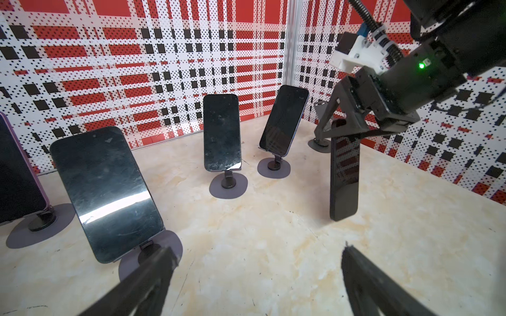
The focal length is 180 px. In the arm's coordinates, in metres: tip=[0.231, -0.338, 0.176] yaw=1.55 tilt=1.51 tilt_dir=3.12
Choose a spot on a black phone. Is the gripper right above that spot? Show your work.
Black phone: at (222, 126)
Going straight down, the gripper lands: below the picture
Gap right in the picture: about -0.063 m
Gap up in the picture: about 0.277 m
Picture right, in the arm's axes = (cos(yaw), sin(yaw)) = (cos(1.55), sin(1.55)) = (0.021, 1.000)
Picture up, in the arm's axes = (-sin(yaw), cos(yaw)) = (-1.000, 0.021)
Move = gap right * picture right + gap up * picture up = -0.063 * (0.021, 1.000) + 0.277 * (-1.000, 0.021) = (-0.278, -0.057) m
Target = tip + move = (0.231, -0.338) + (-0.278, -0.057) = (-0.047, -0.395) m
Length of the move = sqrt((-0.278)^2 + (-0.057)^2) = 0.284 m
Lined up (within 0.02 m)? 0.284 >= 0.02, so no
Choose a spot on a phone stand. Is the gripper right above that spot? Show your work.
Phone stand: at (275, 168)
Going straight down, the gripper lands: below the picture
Gap right in the picture: about 0.052 m
Gap up in the picture: about 0.308 m
Picture right, in the arm's axes = (cos(yaw), sin(yaw)) = (cos(1.55), sin(1.55)) = (0.021, 1.000)
Picture up, in the arm's axes = (-sin(yaw), cos(yaw)) = (-1.000, 0.021)
Move = gap right * picture right + gap up * picture up = 0.052 * (0.021, 1.000) + 0.308 * (-1.000, 0.021) = (-0.307, 0.058) m
Target = tip + move = (0.231, -0.338) + (-0.307, 0.058) = (-0.076, -0.280) m
Length of the move = sqrt((-0.307)^2 + 0.058^2) = 0.312 m
Lined up (within 0.02 m)? 0.312 >= 0.02, so no
